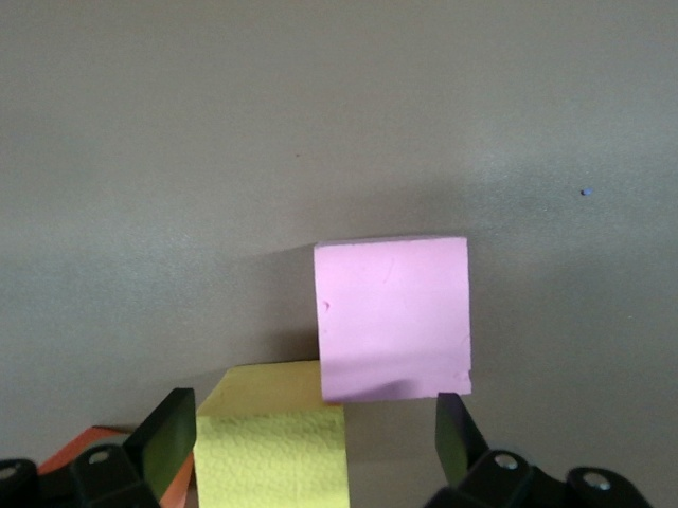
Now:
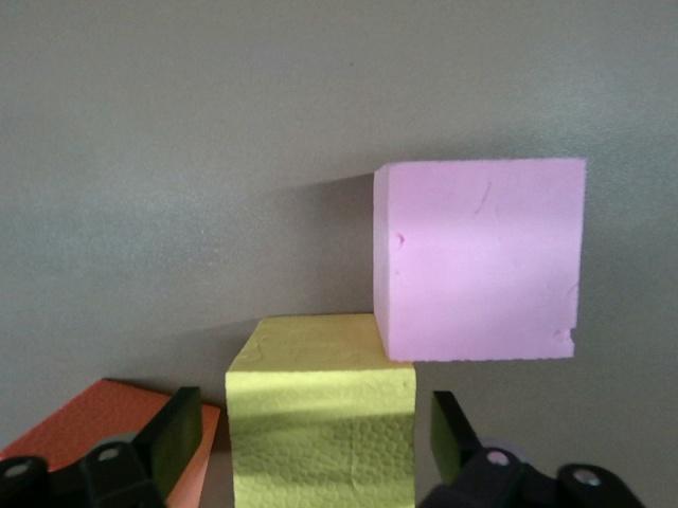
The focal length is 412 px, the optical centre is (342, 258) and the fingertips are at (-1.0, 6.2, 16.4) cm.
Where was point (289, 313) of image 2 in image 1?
[253, 362]
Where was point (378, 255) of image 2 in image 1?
[318, 314]
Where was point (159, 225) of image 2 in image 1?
[142, 292]
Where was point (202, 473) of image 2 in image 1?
[181, 504]
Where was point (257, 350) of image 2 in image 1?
[220, 397]
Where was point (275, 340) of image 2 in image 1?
[237, 387]
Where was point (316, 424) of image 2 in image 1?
[265, 458]
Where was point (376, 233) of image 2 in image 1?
[317, 295]
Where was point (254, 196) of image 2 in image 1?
[221, 264]
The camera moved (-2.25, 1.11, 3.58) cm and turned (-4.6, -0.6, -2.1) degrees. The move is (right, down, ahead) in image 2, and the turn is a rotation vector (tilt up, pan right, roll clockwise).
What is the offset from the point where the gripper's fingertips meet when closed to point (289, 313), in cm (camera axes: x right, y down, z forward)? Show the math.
Same point in image 1: (253, 362)
Lens distortion: small
Corrected for the turn = (253, 362) rotated by (4.6, 0.6, 2.1) degrees = (256, 324)
Disparity in x = 256 − 289 = -33 px
Pixels from centre = 256 − 342 = -86 px
Depth = (focal length × move right − pixels from centre × move ahead) / disparity = (412 × (-2.25) − (-86) × 3.58) / (-33) = (-927 − (-307.88)) / (-33) = -619.12 / (-33) = 18.8 cm
Right of the camera = (x − centre x) × depth / focal length = (289 − 342) × 18.8 / 412 = -2.4 cm
Down from the camera = (y − centre y) × depth / focal length = (313 − 258) × 18.8 / 412 = 2.5 cm
Offset = (right, down, depth) − fingertips = (-2.4, 2.5, 18.8) − (-1.0, 6.2, 16.4) = (-1.4, -3.7, 2.4) cm
Would closing now pinch that exact spot? no
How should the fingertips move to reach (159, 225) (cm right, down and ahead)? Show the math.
Same point in image 1: (142, 292)
Lens distortion: small
Corrected for the turn = (142, 292) rotated by (4.6, 0.6, 2.1) degrees = (147, 252)
Disparity in y = 252 − 225 = 27 px
Pixels from centre = 252 − 258 = -6 px
Depth = (focal length × move down − pixels from centre × move ahead) / disparity = (412 × 1.11 − (-6) × 3.58) / 27 = (457.32 − (-21.48)) / 27 = 478.8 / 27 = 17.7 cm
Right of the camera = (x − centre x) × depth / focal length = (159 − 342) × 17.7 / 412 = -7.9 cm
Down from the camera = (y − centre y) × depth / focal length = (225 − 258) × 17.7 / 412 = -1.4 cm
Offset = (right, down, depth) − fingertips = (-7.9, -1.4, 17.7) − (-1.0, 6.2, 16.4) = (-6.9, -7.6, 1.3) cm
Would closing now pinch that exact spot? no
